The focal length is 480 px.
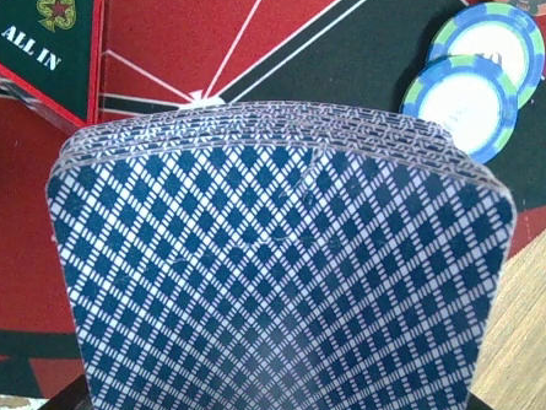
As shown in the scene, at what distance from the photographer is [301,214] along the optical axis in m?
0.062

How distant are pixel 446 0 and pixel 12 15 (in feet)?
0.464

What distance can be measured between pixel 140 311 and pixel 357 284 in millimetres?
29

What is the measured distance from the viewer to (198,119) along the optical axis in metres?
0.068

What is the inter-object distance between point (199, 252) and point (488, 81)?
0.450 feet

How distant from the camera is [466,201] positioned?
57mm

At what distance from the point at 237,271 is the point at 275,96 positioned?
0.361ft

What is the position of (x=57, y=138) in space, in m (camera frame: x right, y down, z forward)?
(-0.072, -0.022, 0.159)

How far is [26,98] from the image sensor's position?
15.2 cm

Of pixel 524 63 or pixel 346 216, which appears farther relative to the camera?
pixel 524 63

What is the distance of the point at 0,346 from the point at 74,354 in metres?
0.026

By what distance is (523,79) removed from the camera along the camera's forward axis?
166mm

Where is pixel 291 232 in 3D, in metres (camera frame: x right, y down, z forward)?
(0.002, 0.004, 0.062)

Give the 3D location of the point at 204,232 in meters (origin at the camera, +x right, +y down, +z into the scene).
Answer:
(-0.009, 0.004, 0.062)

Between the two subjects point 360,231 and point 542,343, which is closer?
point 360,231

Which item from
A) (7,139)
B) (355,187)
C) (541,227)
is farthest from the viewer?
(541,227)

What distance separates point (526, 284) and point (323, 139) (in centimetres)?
16.1

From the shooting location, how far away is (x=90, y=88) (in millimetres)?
154

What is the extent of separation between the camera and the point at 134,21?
0.512ft

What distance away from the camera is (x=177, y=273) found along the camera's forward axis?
2.49 inches

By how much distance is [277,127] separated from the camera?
6.4 centimetres

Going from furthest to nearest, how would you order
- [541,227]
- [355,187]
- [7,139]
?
1. [541,227]
2. [7,139]
3. [355,187]

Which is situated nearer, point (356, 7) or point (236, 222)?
point (236, 222)
